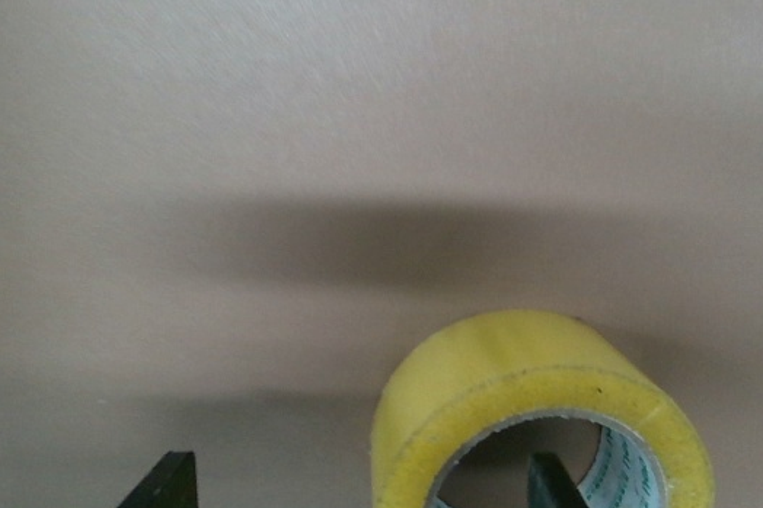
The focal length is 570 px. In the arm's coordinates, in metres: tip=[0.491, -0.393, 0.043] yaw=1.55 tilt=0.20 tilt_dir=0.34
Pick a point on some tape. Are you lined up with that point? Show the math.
Tape: at (492, 371)
Going straight down, the gripper lands at: (362, 386)
Error right in the picture ≈ 0.036 m
Error up in the picture ≈ 0.029 m
Picture right, in the arm's axes = (cos(yaw), sin(yaw)) = (cos(1.55), sin(1.55)) = (0.021, 1.000)
Picture up, in the arm's axes = (-sin(yaw), cos(yaw)) = (-1.000, 0.021)
Move = error right · picture right + error up · picture up = 0.036 · (0.021, 1.000) + 0.029 · (-1.000, 0.021) = (-0.028, 0.037) m
Target = tip + move = (0.491, -0.393) + (-0.028, 0.037) = (0.463, -0.356) m
Distance to move = √((-0.028)² + 0.037²) = 0.046 m
Lined up (within 0.02 m)? 0.046 ≥ 0.02, so no
